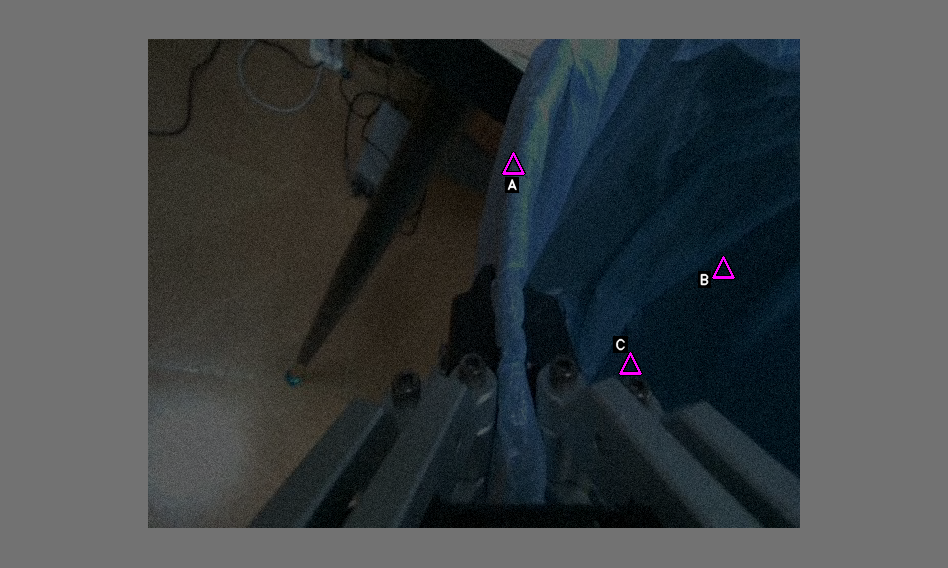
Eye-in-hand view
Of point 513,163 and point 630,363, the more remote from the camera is point 630,363.
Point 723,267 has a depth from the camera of two hundred eighteen millimetres.
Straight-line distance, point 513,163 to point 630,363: two hundred one millimetres.
